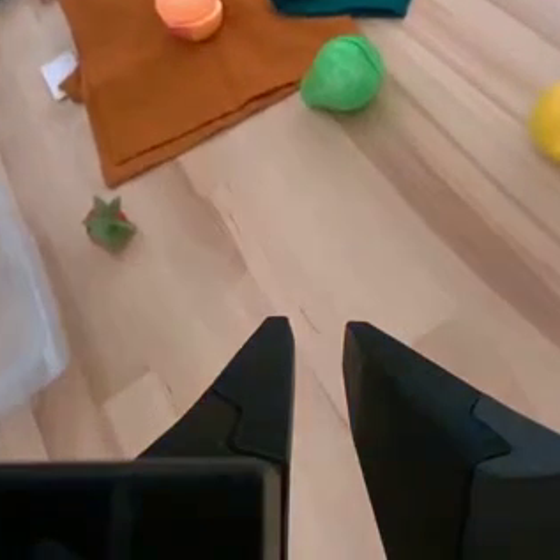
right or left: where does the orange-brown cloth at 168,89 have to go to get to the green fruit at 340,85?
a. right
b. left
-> a.
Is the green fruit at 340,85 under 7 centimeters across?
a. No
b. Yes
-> b.
